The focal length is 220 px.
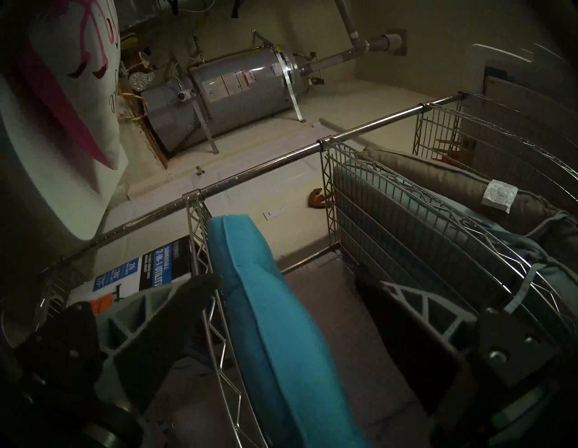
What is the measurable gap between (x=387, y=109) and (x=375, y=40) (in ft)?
2.526

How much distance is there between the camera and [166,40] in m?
1.714

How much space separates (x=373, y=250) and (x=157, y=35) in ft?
8.135

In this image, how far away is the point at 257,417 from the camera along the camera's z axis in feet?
0.597

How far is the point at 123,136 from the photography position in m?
1.533

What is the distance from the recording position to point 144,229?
135.5 centimetres

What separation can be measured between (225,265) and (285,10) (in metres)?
2.855

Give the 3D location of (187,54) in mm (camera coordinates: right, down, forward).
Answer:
(-956, -1581, 1882)

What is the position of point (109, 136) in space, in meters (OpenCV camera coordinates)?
(-0.335, -0.156, 0.365)

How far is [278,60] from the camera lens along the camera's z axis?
1881mm

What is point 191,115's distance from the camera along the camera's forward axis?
5.809 feet

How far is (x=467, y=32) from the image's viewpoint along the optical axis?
1304 millimetres

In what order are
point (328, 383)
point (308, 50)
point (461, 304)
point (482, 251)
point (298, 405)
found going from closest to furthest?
point (298, 405)
point (328, 383)
point (482, 251)
point (461, 304)
point (308, 50)

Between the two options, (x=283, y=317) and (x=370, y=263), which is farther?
(x=370, y=263)

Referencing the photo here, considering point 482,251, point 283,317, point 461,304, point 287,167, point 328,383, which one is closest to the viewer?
point 328,383

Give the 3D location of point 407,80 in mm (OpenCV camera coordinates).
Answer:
(1320, -1508, 2147)

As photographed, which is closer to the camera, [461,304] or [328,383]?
[328,383]

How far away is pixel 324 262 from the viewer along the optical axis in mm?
981

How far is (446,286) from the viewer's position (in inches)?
14.74

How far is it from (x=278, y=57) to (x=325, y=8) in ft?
3.559

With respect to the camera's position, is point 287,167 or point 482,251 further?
point 287,167

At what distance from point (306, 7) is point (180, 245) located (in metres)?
2.910

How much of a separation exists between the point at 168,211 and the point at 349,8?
92.54 inches
